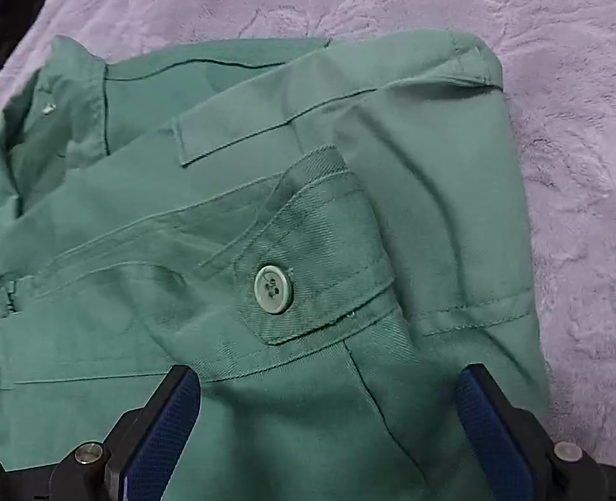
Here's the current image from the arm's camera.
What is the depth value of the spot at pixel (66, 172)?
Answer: 214 millimeters.
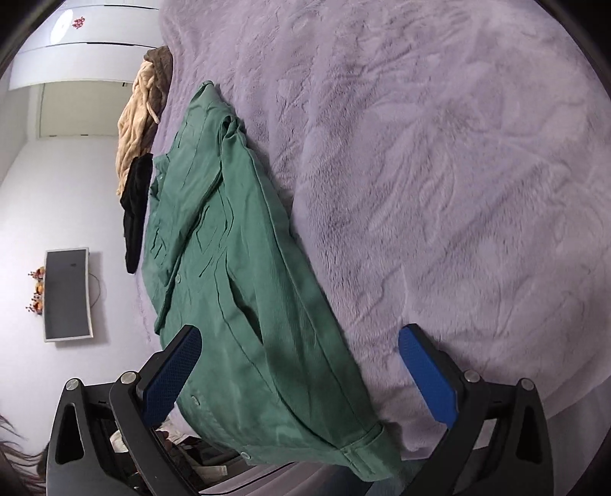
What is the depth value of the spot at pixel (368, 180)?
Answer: 114 millimeters.
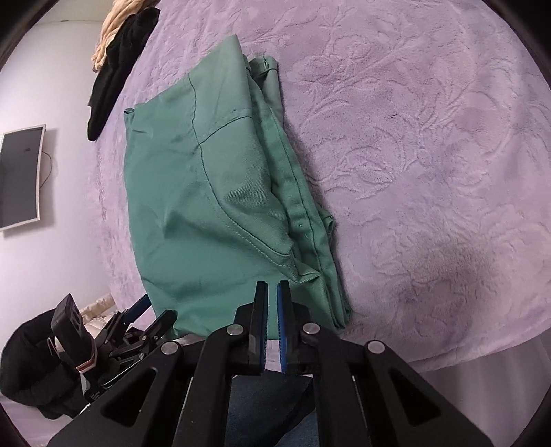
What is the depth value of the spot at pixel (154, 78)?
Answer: 255 millimeters.
